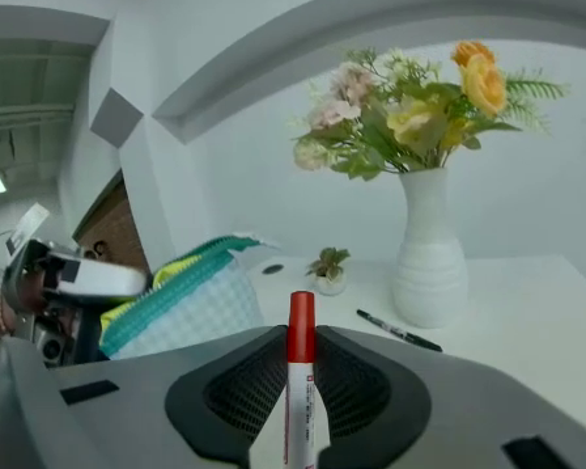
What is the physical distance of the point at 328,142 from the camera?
0.202 metres

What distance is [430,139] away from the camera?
5.89 inches

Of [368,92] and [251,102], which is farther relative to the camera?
[251,102]

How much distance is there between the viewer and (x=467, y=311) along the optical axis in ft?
0.698

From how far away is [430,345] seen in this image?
0.607ft

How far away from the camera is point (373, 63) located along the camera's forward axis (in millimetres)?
163

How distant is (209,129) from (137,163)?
1.271 feet

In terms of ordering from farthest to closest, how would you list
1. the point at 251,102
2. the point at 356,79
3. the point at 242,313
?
the point at 251,102 → the point at 356,79 → the point at 242,313

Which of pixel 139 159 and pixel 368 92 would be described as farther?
pixel 139 159

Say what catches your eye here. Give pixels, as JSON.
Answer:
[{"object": "red-capped pen", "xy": [300, 413]}]

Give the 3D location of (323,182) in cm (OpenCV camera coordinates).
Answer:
(9.9, -16.8, 62.3)

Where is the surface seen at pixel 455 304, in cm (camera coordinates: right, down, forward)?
(20.0, 8.8, 19.2)

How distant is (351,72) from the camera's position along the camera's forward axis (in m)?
0.180

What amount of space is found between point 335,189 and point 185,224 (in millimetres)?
654

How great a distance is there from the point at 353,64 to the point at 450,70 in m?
0.482

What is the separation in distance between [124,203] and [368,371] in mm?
1851

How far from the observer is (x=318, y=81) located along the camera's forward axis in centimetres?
51.9

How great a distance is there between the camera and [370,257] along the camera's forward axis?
62.8 cm
